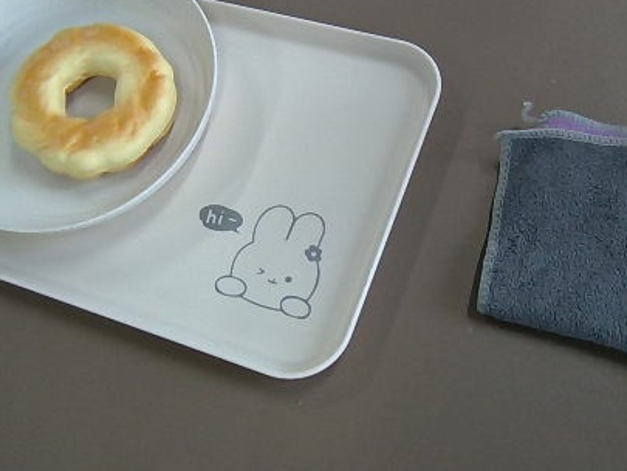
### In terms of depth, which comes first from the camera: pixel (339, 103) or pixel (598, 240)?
Pixel (598, 240) is nearer the lens.

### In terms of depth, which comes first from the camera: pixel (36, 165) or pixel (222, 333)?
Pixel (222, 333) is nearer the lens.

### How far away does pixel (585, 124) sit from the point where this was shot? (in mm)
Around 400 mm.

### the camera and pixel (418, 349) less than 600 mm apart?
Yes.

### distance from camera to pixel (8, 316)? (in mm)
It's 439 mm away.

